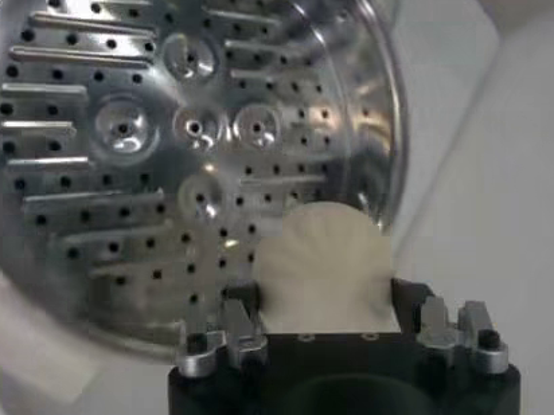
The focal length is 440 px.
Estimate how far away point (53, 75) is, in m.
0.28
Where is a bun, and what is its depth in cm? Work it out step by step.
Location: (324, 269)
Endpoints: (253, 267), (391, 267)
Apparent span = 391 − 253 = 138 px
Actual span ≈ 7.1 cm
Distance from the camera = focal length × actual span / apparent span = 440 × 7.1 / 138 = 22.6 cm
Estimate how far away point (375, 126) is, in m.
0.37
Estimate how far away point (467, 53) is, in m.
0.73
